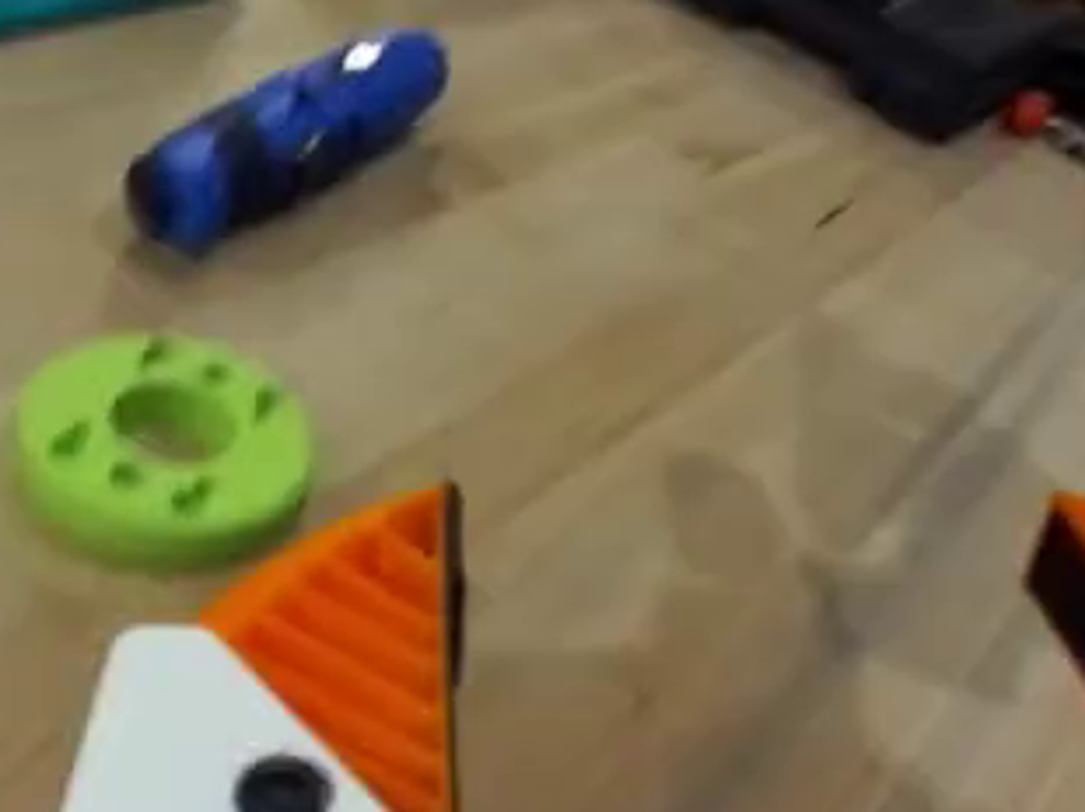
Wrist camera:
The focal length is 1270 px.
Before I do anything, I need to know how wide the green holed disc @ column 159, row 425 is.

8.5 centimeters

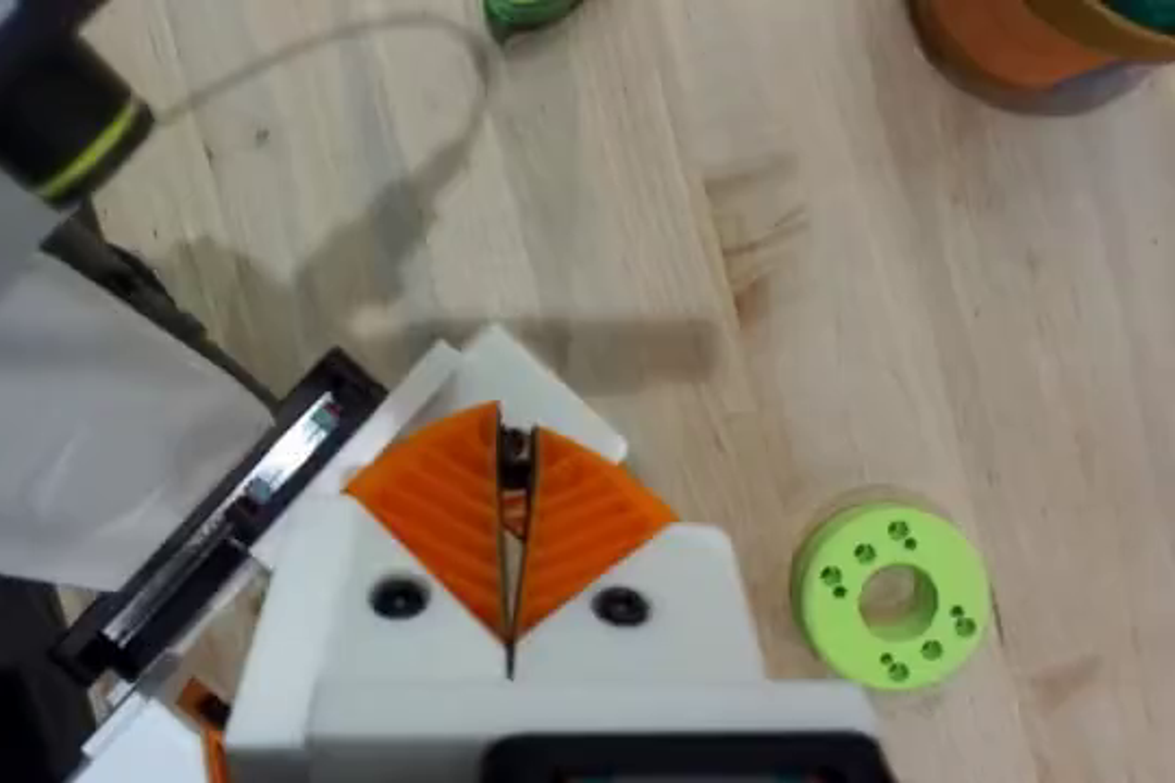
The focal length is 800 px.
Before I do anything, I need to know how wide the green disc @ column 897, row 653 is.

9.2 centimeters

